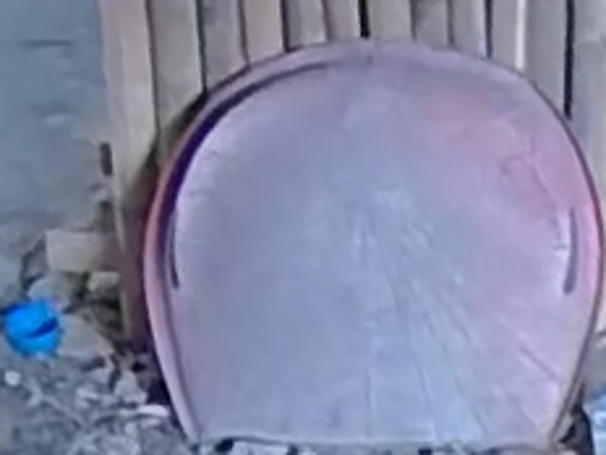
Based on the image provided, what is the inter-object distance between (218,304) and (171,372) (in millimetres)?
93

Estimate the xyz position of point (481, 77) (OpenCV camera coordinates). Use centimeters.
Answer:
(17.5, -14.7, 148.0)

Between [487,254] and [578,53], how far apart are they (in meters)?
0.32

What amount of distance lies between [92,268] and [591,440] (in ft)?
1.89

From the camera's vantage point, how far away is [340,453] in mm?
1471

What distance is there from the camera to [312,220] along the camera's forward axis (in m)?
1.49

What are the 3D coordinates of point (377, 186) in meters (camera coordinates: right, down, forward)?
(0.071, -0.038, 1.442)

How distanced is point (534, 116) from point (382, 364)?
0.28 m

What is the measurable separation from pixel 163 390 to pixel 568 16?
580 millimetres

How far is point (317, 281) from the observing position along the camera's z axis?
1.45 m

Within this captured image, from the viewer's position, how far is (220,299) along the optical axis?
1520mm

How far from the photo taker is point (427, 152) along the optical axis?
4.690 ft

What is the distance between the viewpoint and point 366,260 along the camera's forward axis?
4.670 ft

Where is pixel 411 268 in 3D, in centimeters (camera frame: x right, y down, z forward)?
(10.1, 3.8, 141.0)

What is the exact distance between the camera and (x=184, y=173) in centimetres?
159.9

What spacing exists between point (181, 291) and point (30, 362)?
22.7 cm

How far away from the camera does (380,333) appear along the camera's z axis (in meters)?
1.40

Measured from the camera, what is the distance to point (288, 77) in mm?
1523
